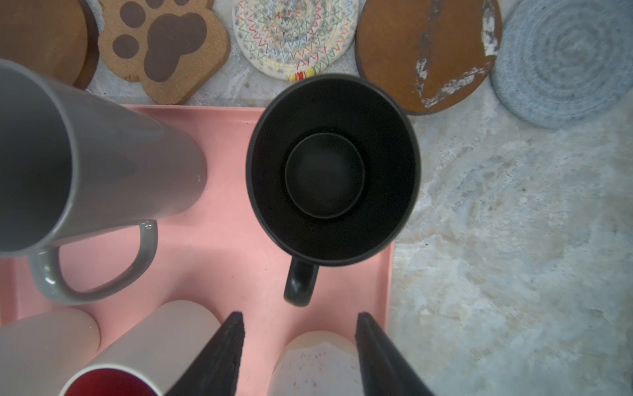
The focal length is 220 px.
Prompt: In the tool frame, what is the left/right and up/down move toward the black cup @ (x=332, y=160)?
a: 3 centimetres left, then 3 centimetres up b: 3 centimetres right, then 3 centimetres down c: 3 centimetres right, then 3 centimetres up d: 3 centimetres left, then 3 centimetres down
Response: c

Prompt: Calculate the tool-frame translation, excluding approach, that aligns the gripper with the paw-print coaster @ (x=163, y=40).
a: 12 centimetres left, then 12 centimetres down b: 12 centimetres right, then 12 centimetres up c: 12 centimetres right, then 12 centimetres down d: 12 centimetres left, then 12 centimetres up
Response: d

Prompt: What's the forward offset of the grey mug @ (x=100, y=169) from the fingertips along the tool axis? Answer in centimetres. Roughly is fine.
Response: 4 centimetres

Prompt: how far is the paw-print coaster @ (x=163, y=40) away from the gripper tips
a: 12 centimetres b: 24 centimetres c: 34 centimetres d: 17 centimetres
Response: b

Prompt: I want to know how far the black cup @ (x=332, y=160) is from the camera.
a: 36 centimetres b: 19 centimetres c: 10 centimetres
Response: b

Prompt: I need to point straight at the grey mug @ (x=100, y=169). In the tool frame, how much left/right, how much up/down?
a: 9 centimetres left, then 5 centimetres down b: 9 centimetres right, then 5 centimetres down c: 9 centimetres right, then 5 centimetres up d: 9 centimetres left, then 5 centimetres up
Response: d

